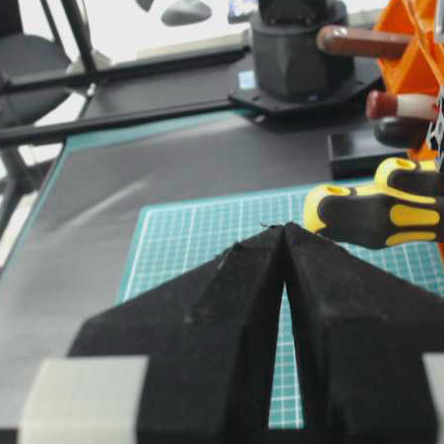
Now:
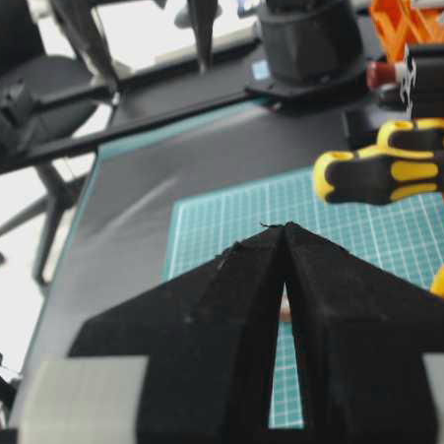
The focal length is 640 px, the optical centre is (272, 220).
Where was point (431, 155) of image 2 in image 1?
[433, 201]
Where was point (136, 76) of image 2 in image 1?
[115, 68]
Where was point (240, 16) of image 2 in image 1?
[230, 21]
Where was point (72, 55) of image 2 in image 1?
[50, 38]
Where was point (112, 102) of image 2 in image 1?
[87, 93]
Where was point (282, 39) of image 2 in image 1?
[273, 51]
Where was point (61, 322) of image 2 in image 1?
[5, 323]
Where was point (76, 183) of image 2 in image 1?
[37, 169]
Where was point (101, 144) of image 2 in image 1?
[70, 135]
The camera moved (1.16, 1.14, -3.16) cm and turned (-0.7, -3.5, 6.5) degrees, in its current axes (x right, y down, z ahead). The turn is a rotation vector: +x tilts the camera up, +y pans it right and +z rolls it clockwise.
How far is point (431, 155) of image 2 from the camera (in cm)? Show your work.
Same point in image 1: (433, 201)
Lens distortion: small
Corrected for the turn = (433, 201) rotated by (0.7, 3.5, -6.5) degrees = (472, 172)
Parallax in x = 472 − 431 = 41 px
Pixels from centre = 472 − 272 = 200 px
Depth = (focal length × move right − pixels from centre × move ahead) / parallax = (640 × 1.16 − 200 × (-3.16)) / 41 = (742.4 − (-632)) / 41 = 1374.4 / 41 = 33.5 cm
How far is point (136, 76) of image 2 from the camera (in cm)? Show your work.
Same point in image 1: (115, 68)
Lens distortion: small
Corrected for the turn = (115, 68) rotated by (0.7, 3.5, -6.5) degrees = (139, 78)
Parallax in x = 139 − 136 = 3 px, too small to triangulate
Estimated depth ≈ 94.9 cm
